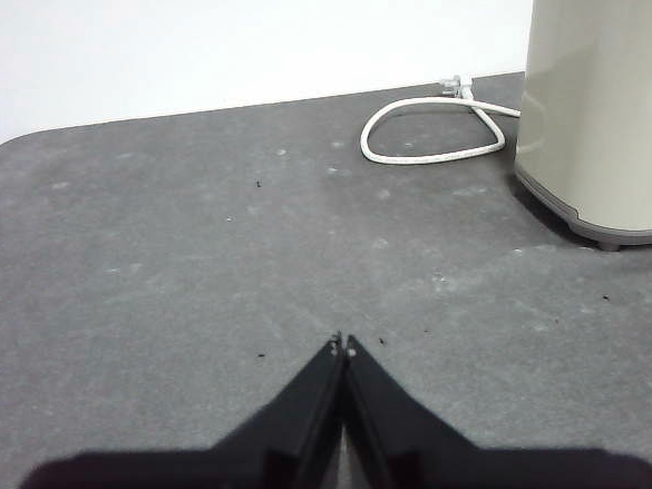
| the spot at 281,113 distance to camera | 69.1 cm |
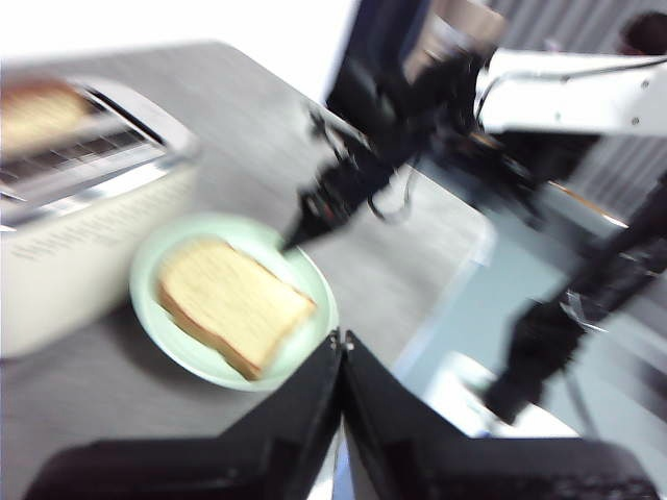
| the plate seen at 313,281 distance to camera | 58.6 cm |
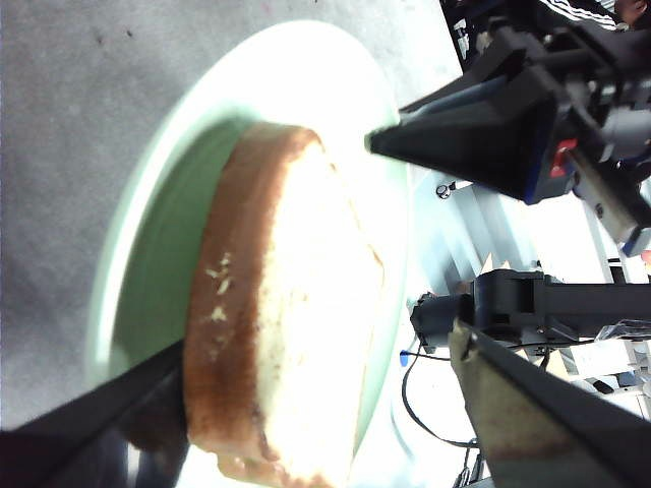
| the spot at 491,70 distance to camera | 24.4 cm |
